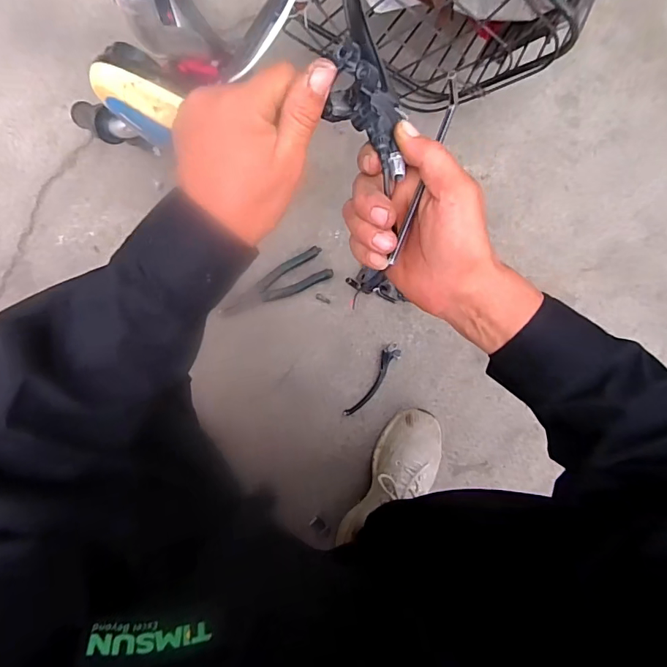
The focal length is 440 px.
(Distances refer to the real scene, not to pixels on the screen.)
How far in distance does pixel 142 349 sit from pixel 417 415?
506 mm

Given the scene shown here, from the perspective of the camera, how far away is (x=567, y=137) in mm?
722

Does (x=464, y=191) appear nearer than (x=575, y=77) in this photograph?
Yes

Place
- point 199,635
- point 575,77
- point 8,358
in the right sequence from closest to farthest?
1. point 199,635
2. point 8,358
3. point 575,77

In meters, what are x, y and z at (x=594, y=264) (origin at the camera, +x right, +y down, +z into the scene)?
(0.429, -0.113, 0.724)

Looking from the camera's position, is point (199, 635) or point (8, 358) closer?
point (199, 635)

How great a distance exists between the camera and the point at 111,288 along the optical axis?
0.910 ft

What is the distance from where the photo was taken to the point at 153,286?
0.277m

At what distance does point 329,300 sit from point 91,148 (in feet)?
1.470

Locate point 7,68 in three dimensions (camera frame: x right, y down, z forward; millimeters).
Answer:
(-508, -413, 688)

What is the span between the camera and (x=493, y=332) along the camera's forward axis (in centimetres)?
31.2

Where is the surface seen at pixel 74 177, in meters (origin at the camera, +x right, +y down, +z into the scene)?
(-0.413, -0.250, 0.707)

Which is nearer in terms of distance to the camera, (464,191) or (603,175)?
(464,191)

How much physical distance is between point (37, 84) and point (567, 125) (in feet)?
2.779

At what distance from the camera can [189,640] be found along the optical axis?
0.231 m

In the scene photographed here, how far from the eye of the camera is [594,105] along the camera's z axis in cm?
71.5

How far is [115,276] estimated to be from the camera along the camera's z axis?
0.280 m

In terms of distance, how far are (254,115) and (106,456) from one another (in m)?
0.236

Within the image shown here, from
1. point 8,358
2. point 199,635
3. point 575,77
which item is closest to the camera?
point 199,635

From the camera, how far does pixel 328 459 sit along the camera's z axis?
0.736 metres

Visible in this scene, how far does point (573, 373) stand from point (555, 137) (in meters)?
0.579

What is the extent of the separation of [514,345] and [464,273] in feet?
0.244

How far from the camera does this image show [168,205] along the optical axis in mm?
278
